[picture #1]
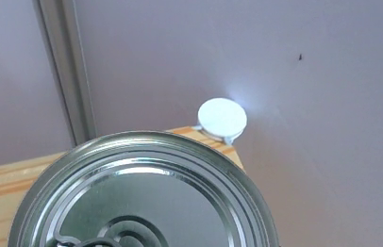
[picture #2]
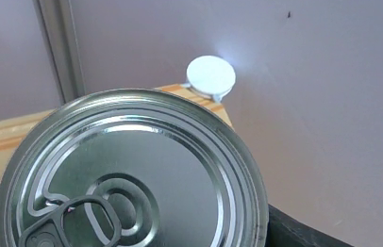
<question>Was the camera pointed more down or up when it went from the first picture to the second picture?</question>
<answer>down</answer>
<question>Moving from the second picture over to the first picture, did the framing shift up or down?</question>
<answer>up</answer>
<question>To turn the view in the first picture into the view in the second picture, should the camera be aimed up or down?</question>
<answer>down</answer>
